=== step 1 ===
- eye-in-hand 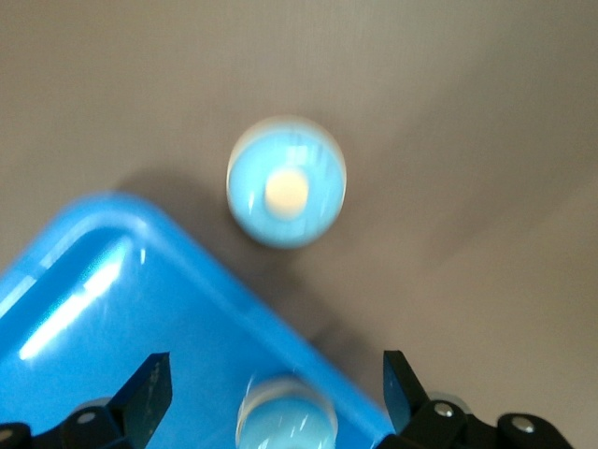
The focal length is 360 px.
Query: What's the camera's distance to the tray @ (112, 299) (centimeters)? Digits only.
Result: 20.9
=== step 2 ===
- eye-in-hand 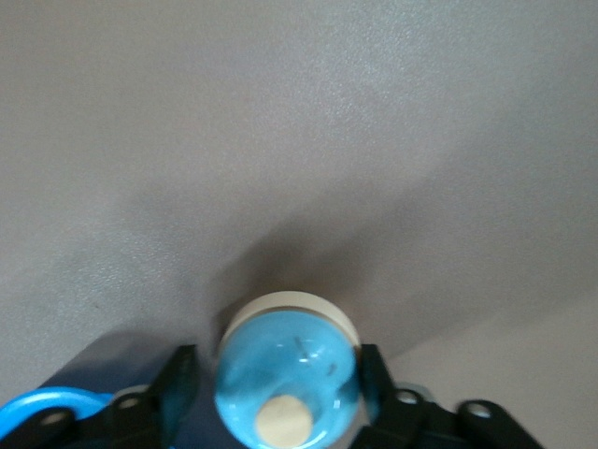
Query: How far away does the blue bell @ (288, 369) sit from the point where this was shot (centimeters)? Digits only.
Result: 12.5
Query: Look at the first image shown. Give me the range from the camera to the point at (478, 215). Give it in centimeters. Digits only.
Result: 21.4
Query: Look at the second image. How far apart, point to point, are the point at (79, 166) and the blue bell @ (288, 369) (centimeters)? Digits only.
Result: 12.0
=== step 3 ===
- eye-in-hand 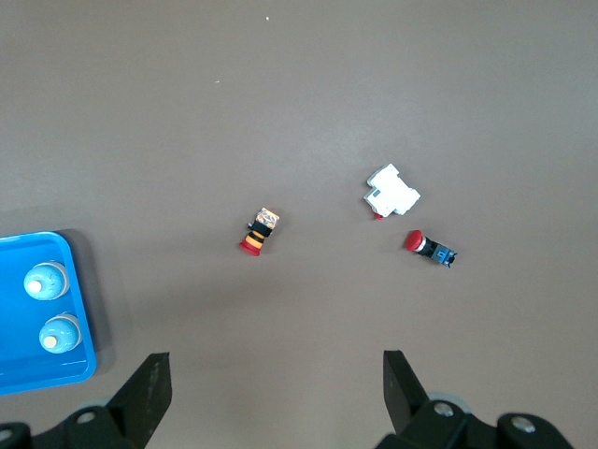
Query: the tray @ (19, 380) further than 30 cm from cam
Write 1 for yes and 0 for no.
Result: 1
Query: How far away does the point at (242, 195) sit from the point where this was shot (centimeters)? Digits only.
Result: 60.9
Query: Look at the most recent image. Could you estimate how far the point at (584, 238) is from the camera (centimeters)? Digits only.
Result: 63.2
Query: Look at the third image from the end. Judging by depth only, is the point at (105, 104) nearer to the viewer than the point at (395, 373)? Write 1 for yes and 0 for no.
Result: 0
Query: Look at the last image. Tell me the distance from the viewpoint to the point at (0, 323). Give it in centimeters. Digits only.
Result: 62.1
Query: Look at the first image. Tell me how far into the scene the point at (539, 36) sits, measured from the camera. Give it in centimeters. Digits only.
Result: 19.4
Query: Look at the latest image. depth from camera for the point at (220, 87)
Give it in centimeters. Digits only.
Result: 58.7
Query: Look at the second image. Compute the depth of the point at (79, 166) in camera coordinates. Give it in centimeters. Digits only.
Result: 15.2
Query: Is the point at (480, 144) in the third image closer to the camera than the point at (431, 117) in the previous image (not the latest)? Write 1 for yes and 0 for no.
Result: 0
